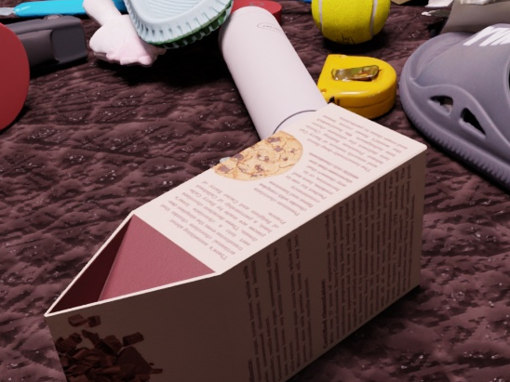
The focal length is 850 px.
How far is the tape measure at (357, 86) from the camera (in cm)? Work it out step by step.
Opposite edges: (317, 86), (397, 86)
Physical size ≈ 6.1 cm
Size in pixels = 397 − 317 = 80 px
Distance from the camera = focal length × physical size / size in pixels = 850 × 6.1 / 80 = 64.8 cm
